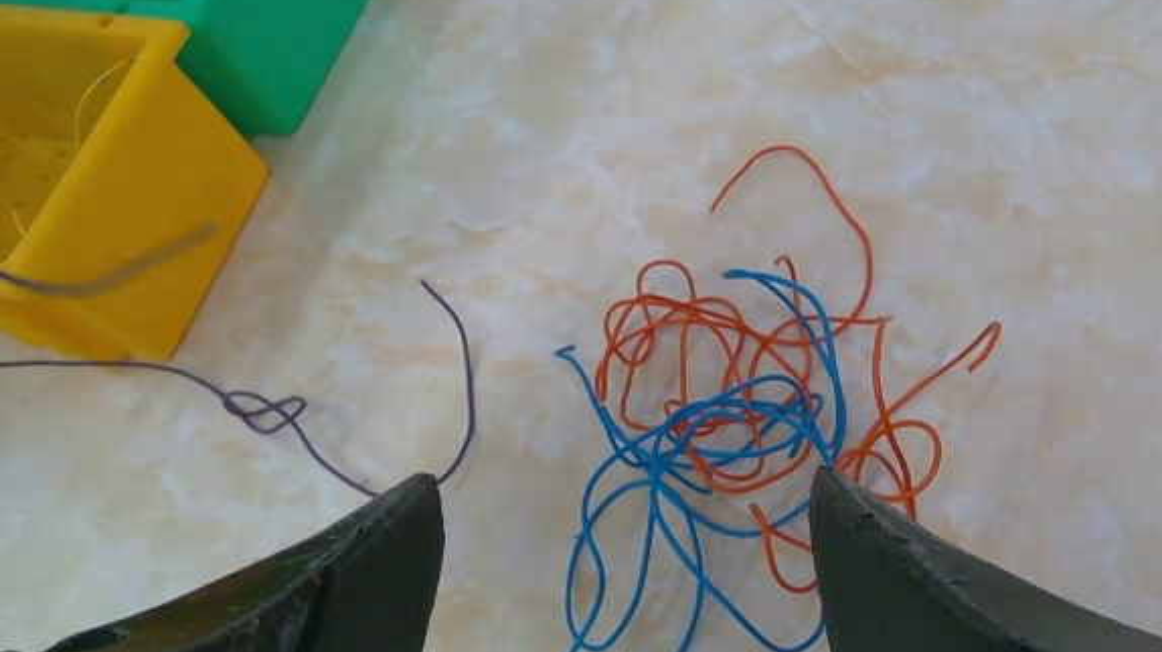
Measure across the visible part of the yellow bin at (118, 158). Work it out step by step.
Real size ~ 12.9 cm
Opposite edges: (133, 19), (133, 357)
Size in the image = 357 - 19 = 338 px
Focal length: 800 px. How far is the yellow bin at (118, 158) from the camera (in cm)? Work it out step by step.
Depth = focal length * real size / size in the image = 800 * 12.9 / 338 = 30.5 cm
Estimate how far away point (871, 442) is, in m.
0.27
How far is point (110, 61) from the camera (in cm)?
31.1
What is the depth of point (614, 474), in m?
0.28
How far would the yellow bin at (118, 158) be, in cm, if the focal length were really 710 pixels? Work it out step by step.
Depth = focal length * real size / size in the image = 710 * 12.9 / 338 = 27.1 cm
